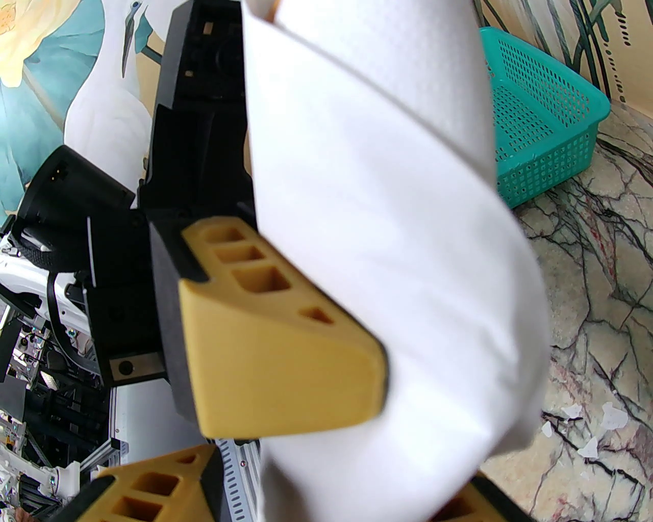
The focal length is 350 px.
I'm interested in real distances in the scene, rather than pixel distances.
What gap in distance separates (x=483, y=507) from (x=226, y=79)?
13.9cm

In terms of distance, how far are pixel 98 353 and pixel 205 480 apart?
0.065 m

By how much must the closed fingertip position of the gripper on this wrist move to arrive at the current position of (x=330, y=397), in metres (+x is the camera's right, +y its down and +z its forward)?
(0.004, -0.026, -0.034)

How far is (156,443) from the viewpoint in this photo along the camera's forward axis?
0.584 metres

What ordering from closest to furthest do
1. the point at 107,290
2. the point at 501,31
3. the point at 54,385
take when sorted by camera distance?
the point at 107,290
the point at 501,31
the point at 54,385

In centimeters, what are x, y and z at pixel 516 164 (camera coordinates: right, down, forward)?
(21.2, -9.5, 26.4)

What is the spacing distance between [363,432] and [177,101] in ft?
0.352

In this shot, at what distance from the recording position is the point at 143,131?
1.790 feet

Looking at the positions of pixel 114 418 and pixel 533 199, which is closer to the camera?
pixel 533 199

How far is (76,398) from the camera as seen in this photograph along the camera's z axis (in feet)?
8.621

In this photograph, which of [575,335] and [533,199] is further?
[533,199]

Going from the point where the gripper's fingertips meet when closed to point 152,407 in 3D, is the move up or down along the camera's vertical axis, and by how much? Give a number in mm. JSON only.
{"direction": "down", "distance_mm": 269}

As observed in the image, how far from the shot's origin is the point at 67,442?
212.5cm

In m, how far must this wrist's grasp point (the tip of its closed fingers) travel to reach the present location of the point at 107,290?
0.075

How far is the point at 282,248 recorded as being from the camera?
0.240ft

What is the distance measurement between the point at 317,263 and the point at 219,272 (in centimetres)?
1.9

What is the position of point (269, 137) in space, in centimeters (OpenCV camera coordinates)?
(-0.5, -2.4, 6.3)

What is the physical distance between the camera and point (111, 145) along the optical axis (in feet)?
1.772

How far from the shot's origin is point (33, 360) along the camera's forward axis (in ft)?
8.119

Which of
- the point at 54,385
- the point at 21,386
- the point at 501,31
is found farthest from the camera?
the point at 54,385

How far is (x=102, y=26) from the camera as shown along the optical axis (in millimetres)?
405

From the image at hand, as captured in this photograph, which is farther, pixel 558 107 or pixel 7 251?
pixel 558 107

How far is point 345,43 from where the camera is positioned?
43 mm

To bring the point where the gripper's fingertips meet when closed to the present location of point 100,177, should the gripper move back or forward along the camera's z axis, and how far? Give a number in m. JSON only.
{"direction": "forward", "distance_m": 0.069}

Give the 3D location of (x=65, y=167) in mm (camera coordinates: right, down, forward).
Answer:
(-119, -50, 141)

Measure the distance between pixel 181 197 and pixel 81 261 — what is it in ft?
0.262
